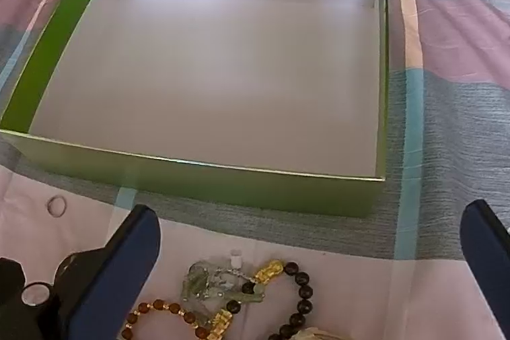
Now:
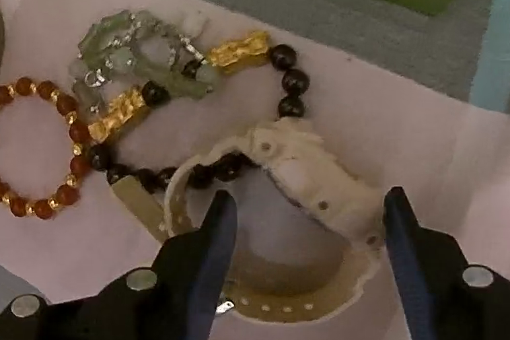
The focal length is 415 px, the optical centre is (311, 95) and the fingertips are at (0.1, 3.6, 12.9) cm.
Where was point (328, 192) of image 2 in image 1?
out of view
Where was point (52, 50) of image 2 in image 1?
[164, 282]
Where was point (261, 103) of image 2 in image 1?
[286, 294]
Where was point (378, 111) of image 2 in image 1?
[345, 279]
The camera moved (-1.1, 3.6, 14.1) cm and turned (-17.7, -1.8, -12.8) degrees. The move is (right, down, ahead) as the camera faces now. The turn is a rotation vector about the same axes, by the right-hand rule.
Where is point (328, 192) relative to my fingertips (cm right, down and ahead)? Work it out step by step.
Match in image 1: out of view, so can't triangulate
Depth by eye ≈ 10.9 cm
Right of the camera = (x - centre x) * depth / focal length = (328 - 311) * 10.9 / 415 = 0.4 cm
Down from the camera = (y - centre y) * depth / focal length = (192 - 95) * 10.9 / 415 = 2.5 cm
From the fingertips = (right, down, depth) - fingertips = (0.4, 2.5, 10.9) - (0.1, 3.6, 12.9) = (0.3, -1.1, -2.0) cm
Between the fingers? maybe
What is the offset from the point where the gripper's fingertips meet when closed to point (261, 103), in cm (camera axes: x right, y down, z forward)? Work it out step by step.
Match in image 1: (286, 294)
Lens distortion: too large to triangulate
Depth by eye ≈ 14.7 cm
Right of the camera = (x - centre x) * depth / focal length = (261 - 311) * 14.7 / 415 = -1.8 cm
Down from the camera = (y - centre y) * depth / focal length = (103 - 95) * 14.7 / 415 = 0.3 cm
From the fingertips = (right, down, depth) - fingertips = (-1.8, 0.3, 14.7) - (0.1, 3.6, 12.9) = (-1.9, -3.3, 1.8) cm
Between the fingers? no
